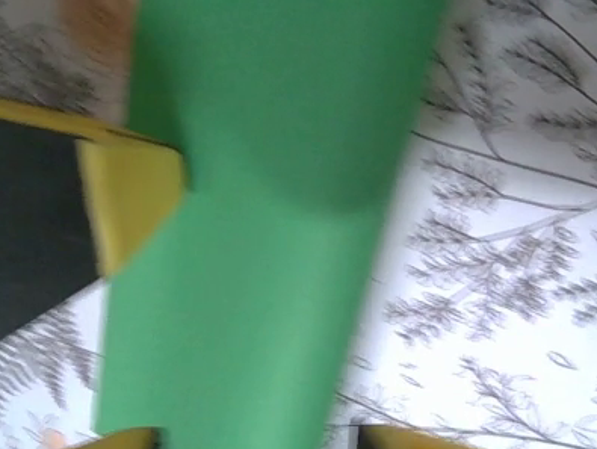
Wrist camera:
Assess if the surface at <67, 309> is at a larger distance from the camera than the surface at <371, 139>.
yes
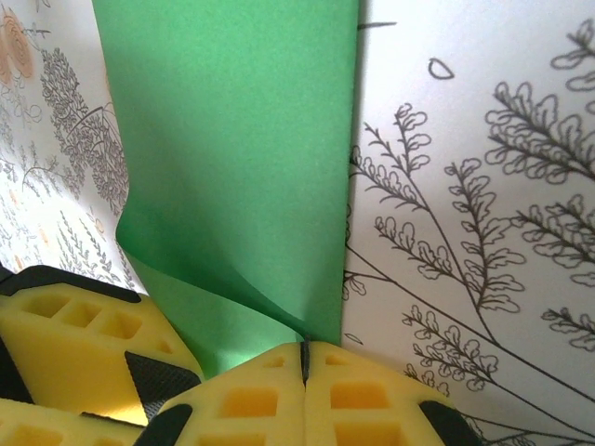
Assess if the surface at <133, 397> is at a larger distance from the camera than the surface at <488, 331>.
yes
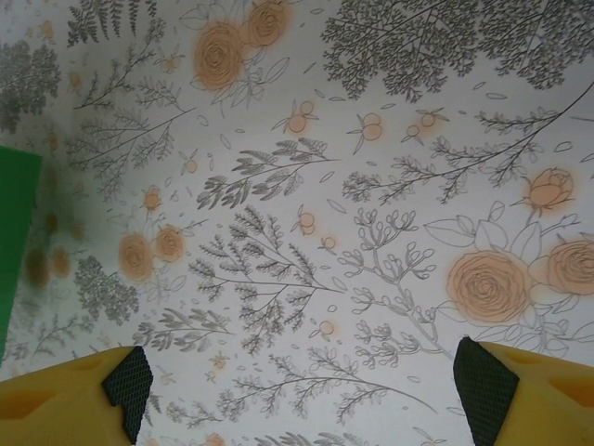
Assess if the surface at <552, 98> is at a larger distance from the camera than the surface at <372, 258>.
no
